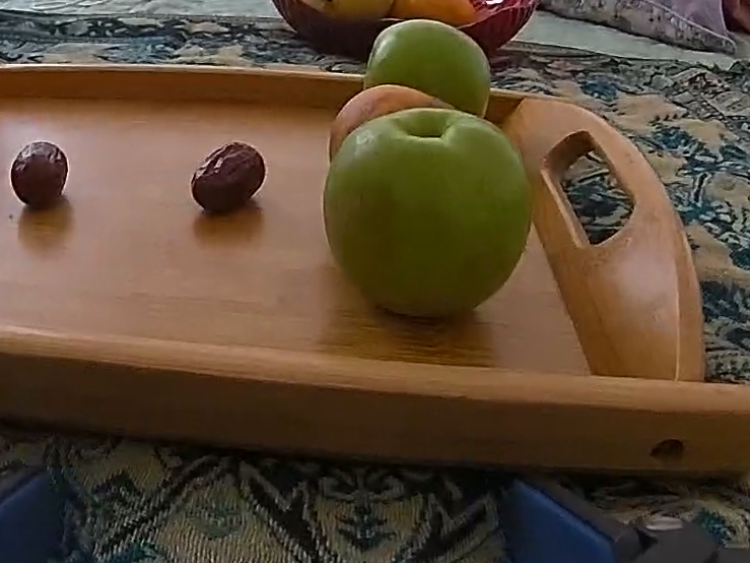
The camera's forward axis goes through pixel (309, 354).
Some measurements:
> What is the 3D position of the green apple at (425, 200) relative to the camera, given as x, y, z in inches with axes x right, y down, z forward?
[1.3, -0.9, 7.1]
